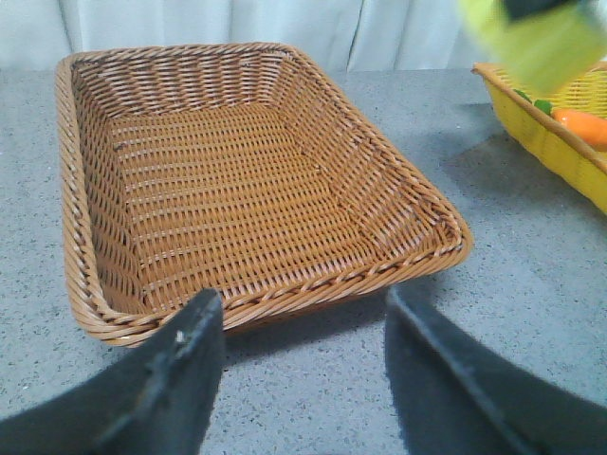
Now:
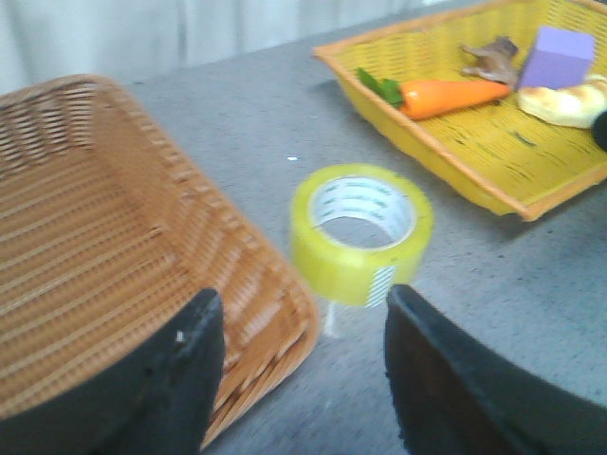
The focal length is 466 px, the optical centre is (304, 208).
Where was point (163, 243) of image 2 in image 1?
[321, 179]
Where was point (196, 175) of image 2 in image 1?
[367, 125]
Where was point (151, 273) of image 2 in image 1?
[310, 197]
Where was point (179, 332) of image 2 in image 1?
on the gripper
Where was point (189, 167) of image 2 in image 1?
[360, 119]
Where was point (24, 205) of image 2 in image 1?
[214, 130]
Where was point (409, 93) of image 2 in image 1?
[560, 118]
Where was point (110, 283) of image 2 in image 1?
[276, 196]
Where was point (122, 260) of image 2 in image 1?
[287, 183]
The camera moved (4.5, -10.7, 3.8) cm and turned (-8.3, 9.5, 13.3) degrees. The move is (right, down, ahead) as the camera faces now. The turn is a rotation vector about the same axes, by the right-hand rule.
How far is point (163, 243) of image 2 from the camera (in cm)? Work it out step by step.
Same point in image 1: (321, 179)
Lens distortion: small
Corrected for the turn = (321, 179) rotated by (8.3, -9.5, -13.3) degrees = (228, 116)
Shift in y = 116 - 243 = -127 px
Pixels from centre = 116 - 208 = -92 px
Depth = (focal length * move down - pixels from centre * move ahead) / shift = (466 * (-10.7) - (-92) * 3.8) / (-127) = (-4986.2 - (-349.6)) / (-127) = -4636.6 / (-127) = 36.5 cm
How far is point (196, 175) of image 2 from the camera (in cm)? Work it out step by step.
Same point in image 1: (367, 125)
Lens distortion: small
Corrected for the turn = (367, 125) rotated by (8.3, -9.5, -13.3) degrees = (261, 50)
Shift in y = 50 - 175 = -125 px
Pixels from centre = 50 - 208 = -158 px
Depth = (focal length * move down - pixels from centre * move ahead) / shift = (466 * (-10.7) - (-158) * 3.8) / (-125) = (-4986.2 - (-600.4)) / (-125) = -4385.8 / (-125) = 35.1 cm
